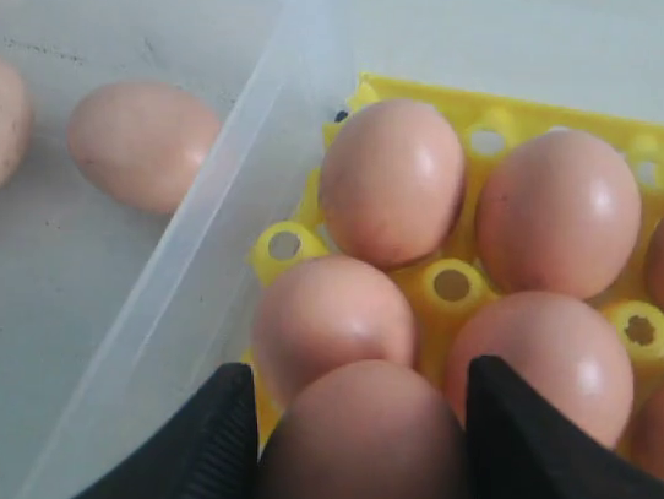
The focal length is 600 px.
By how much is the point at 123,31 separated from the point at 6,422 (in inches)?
6.63

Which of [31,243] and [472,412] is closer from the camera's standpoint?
[472,412]

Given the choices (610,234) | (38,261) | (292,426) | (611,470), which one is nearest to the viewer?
(611,470)

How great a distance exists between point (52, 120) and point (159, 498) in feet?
0.726

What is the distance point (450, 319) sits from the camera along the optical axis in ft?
0.521

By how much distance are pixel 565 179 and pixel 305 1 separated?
173 millimetres

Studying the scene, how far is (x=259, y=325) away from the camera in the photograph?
0.146 metres

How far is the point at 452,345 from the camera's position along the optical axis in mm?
149

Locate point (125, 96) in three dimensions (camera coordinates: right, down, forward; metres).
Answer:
(-0.067, -0.050, 0.199)

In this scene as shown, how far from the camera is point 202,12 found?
0.274 m

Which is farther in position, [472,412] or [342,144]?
[342,144]

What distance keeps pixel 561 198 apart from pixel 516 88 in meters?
0.114

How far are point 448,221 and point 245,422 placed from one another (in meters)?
0.083

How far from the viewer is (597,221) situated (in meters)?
0.146

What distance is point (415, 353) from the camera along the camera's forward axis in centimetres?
15.1

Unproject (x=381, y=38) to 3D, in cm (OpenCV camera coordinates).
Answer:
(2.2, -9.1, 26.0)

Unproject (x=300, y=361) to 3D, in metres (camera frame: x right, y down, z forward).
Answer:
(-0.007, 0.026, 0.139)

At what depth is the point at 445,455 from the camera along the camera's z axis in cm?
9.9

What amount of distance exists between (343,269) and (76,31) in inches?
7.96

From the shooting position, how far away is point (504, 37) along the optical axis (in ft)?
0.837

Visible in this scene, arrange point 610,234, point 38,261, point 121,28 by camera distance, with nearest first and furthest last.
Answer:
1. point 610,234
2. point 38,261
3. point 121,28

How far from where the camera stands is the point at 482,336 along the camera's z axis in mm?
137

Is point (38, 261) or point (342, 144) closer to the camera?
point (342, 144)
